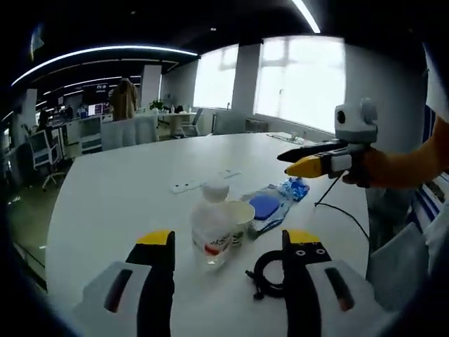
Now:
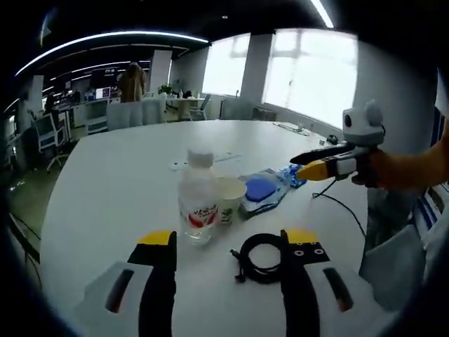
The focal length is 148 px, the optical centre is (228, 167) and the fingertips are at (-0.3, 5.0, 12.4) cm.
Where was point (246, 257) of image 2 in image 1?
[261, 276]
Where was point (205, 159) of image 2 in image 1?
[220, 192]
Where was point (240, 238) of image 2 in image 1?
[252, 258]
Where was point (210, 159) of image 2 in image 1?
[224, 193]
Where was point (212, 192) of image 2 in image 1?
[225, 219]
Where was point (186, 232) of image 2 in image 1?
[200, 260]
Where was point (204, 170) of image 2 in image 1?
[219, 202]
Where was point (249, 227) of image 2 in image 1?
[259, 245]
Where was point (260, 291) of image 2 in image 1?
[277, 307]
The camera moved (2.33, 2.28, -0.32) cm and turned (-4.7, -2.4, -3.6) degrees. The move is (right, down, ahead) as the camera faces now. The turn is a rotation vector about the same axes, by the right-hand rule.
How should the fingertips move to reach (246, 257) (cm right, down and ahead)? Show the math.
Same point in image 1: (261, 276)
Lens distortion: too large to triangulate
Estimated depth: about 21.3 cm
Right of the camera: about 3.0 cm
Down from the camera: about 15.1 cm
From the fingertips = (right, down, depth) - fingertips = (3.0, 15.1, 21.3) - (-0.3, 5.0, 12.4) = (3.3, 10.1, 8.9) cm
Would the fingertips close on that exact spot? no
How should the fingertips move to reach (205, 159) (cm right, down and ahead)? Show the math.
Same point in image 1: (220, 192)
Lens distortion: small
Corrected for the turn = (220, 192) rotated by (4.7, 2.4, 3.6) degrees = (225, 179)
Disparity in x = 225 - 205 = 20 px
Pixels from centre = 225 - 228 = -3 px
Depth = (focal length * move right - pixels from centre * move ahead) / disparity = (148 * 2.33 - (-3) * (-0.32)) / 20 = (344.84 - 0.96) / 20 = 343.88 / 20 = 17.2 cm
Right of the camera = (x - centre x) * depth / focal length = (205 - 228) * 17.2 / 148 = -2.7 cm
Down from the camera = (y - centre y) * depth / focal length = (159 - 167) * 17.2 / 148 = -0.9 cm
From the fingertips = (right, down, depth) - fingertips = (-2.7, -0.9, 17.2) - (-0.3, 5.0, 12.4) = (-2.4, -5.9, 4.8) cm
Would the fingertips close on that exact spot? no
